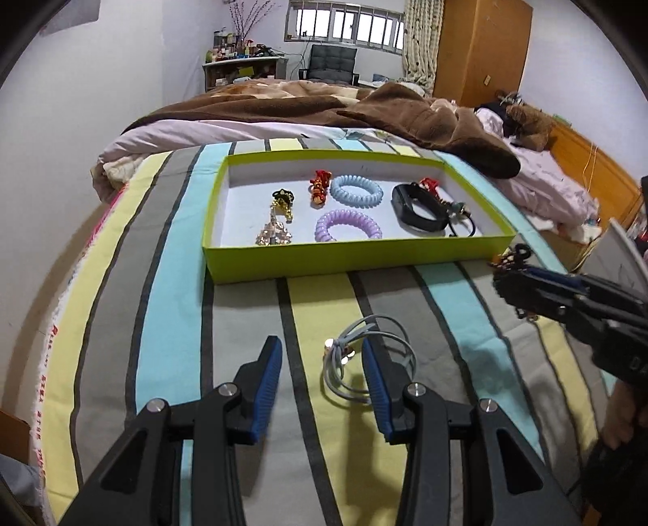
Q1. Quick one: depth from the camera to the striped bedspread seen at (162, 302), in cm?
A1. 14.7 centimetres

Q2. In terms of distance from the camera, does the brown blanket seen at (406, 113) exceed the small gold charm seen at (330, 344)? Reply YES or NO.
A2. YES

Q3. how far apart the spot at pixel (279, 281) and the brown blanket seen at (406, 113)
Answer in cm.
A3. 69.6 centimetres

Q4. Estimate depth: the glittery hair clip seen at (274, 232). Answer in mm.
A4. 192 millimetres

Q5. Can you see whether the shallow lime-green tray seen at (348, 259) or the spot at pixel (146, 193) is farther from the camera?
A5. The spot at pixel (146, 193)

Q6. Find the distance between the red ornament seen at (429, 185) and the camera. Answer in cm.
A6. 25.7 centimetres

